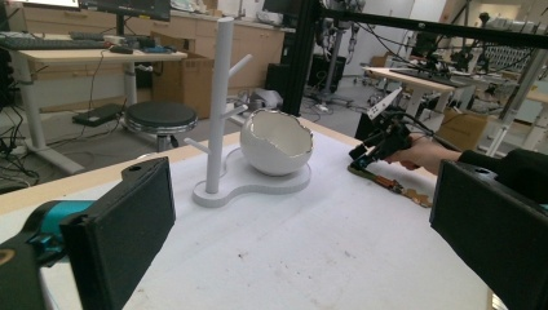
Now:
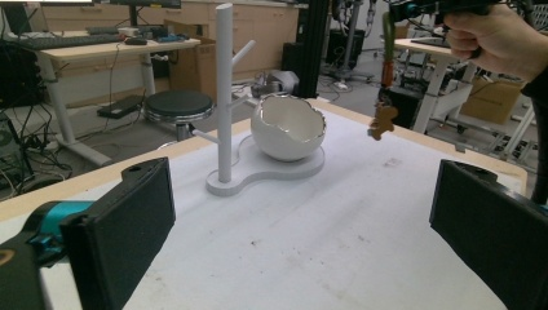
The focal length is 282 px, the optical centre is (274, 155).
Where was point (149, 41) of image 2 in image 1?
[135, 51]
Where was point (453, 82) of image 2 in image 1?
[426, 111]
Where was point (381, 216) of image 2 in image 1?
[366, 233]
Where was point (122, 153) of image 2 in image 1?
[96, 162]
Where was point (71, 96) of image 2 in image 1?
[46, 100]
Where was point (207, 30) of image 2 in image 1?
[194, 45]
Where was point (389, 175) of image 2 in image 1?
[372, 193]
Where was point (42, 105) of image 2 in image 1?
[13, 107]
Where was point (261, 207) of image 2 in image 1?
[248, 220]
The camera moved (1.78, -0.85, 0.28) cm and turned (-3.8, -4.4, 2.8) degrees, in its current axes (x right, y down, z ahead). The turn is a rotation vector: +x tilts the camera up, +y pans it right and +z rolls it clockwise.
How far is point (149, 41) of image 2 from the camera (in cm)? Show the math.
Same point in image 1: (135, 51)
Lens distortion: small
Corrected for the turn = (135, 51) rotated by (3.8, 4.4, -2.8) degrees = (153, 40)
Parallax in x = 153 - 149 = 4 px, too small to triangulate
Depth by eye: about 154.6 cm
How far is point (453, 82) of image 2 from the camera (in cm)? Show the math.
Same point in image 1: (426, 111)
Lens distortion: small
Corrected for the turn = (426, 111) rotated by (3.8, 4.4, -2.8) degrees = (455, 81)
Parallax in x = 455 - 453 = 2 px, too small to triangulate
Depth by eye: about 237.6 cm
